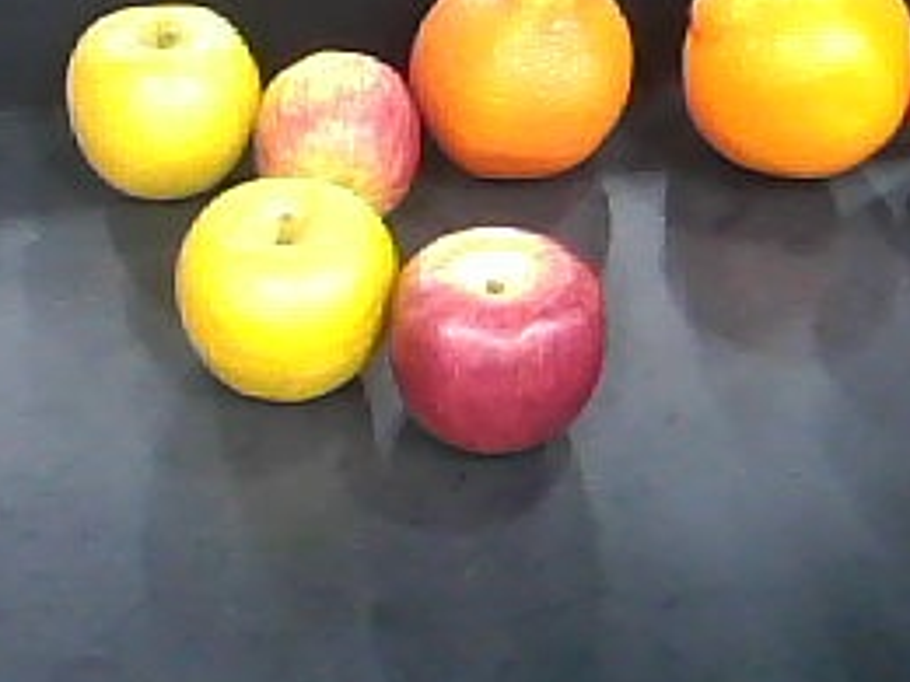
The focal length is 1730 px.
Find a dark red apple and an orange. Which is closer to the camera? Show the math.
Dark red apple: at (495, 306), depth ≈ 59.2 cm
Orange: at (519, 68), depth ≈ 69.4 cm
Comparison: 59.2 < 69.4
Closer: dark red apple
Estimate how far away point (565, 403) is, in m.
0.602
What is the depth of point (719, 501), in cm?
61.3
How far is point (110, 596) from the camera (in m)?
0.581
